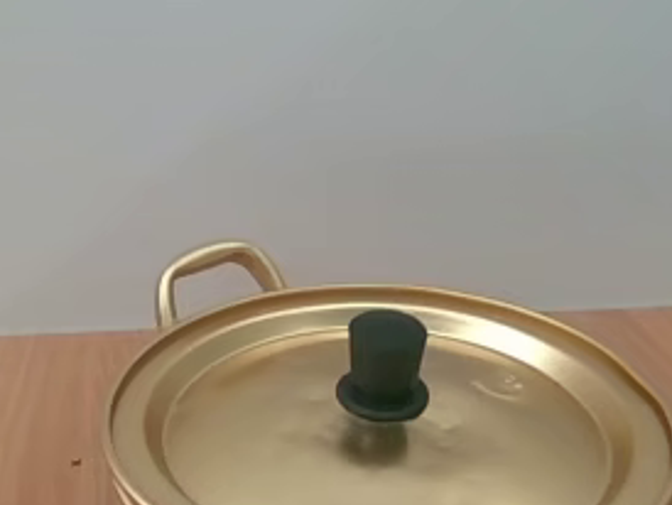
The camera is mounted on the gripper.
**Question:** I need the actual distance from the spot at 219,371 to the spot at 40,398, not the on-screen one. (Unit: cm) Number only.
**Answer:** 14.9

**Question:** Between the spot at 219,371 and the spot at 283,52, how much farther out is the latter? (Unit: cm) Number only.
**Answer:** 13.2

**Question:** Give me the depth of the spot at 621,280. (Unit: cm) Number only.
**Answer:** 51.8

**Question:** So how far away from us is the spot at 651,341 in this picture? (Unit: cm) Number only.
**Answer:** 49.1

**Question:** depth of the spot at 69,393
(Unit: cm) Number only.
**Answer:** 42.9

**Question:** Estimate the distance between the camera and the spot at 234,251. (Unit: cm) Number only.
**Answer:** 36.2

